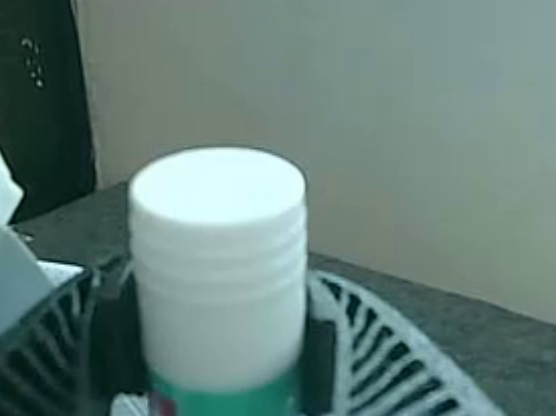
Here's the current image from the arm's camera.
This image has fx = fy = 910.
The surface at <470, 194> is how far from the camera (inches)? It's about 21.2 in away.
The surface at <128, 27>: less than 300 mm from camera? no
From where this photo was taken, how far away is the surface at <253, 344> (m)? Its depth is about 0.114 m.
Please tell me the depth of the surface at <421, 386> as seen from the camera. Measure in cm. I'd say 10.1 cm.
